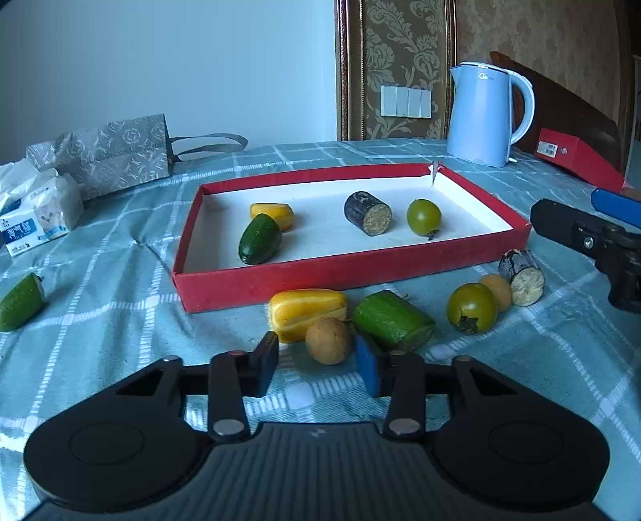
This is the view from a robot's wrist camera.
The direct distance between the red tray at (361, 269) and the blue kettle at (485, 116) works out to 55.0 cm.
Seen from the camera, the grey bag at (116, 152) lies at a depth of 40.4 cm.
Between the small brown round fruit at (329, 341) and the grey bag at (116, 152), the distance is 49.3 cm.
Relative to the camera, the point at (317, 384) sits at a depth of 15.0 cm.
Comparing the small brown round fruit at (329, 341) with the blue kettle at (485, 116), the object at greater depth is the blue kettle.
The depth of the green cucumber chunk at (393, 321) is 15.4 cm.
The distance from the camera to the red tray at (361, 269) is 20.7 cm.
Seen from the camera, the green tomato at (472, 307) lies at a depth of 16.5 cm.
